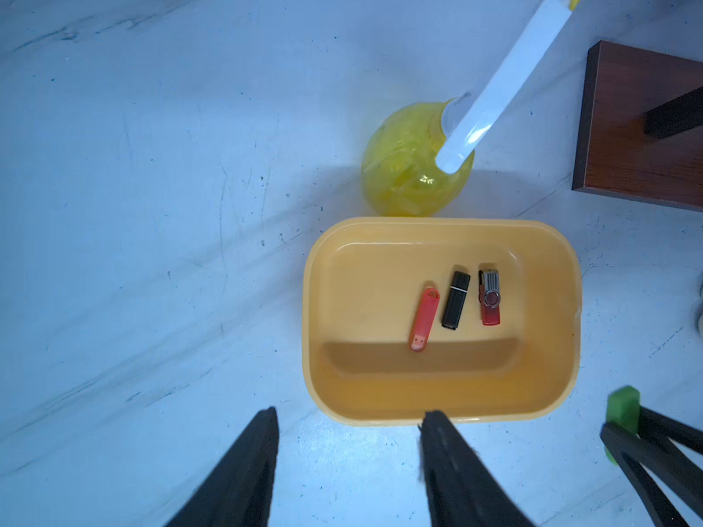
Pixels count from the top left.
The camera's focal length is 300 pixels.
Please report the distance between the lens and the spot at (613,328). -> Seen from the camera, the spot at (613,328) lies at a depth of 0.333 metres.
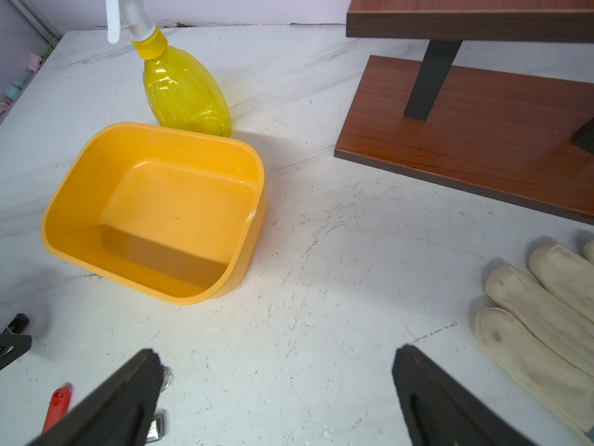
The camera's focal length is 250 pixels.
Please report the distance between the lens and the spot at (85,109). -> Seen from the camera, the spot at (85,109) lies at a depth of 0.422 metres.
